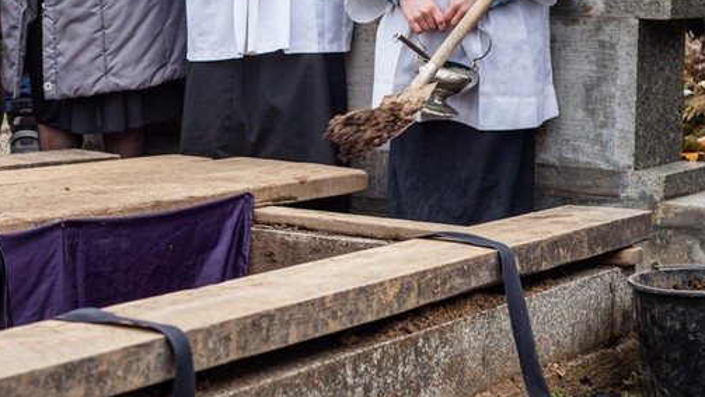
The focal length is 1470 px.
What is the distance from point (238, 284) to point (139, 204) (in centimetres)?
97

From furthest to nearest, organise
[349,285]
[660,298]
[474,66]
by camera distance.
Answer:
[474,66], [660,298], [349,285]

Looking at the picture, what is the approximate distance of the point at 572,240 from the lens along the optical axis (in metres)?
3.94

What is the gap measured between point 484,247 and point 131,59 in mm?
2082

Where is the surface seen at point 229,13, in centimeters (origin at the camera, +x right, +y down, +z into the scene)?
(-44, -65, 518)

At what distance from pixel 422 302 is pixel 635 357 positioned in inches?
45.0

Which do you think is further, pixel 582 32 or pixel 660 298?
pixel 582 32

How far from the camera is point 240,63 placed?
5270 mm

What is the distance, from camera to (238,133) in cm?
532

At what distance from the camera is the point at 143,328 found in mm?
2690

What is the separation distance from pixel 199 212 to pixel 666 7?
5.67ft

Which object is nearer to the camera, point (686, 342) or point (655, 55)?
point (686, 342)

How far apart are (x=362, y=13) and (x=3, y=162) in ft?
4.28

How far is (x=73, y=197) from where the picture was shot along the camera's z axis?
4.09 metres

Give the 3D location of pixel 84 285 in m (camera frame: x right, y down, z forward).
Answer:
(-0.72, 0.23, 3.92)

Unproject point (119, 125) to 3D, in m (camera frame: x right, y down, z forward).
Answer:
(-0.86, -0.27, 5.42)

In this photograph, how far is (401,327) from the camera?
3384mm

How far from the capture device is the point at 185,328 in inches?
107

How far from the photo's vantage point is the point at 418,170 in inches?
194

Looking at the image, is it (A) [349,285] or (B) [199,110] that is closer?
(A) [349,285]

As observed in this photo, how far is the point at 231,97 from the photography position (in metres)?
5.29

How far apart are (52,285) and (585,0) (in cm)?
214

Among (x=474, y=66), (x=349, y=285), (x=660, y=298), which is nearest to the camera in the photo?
(x=349, y=285)
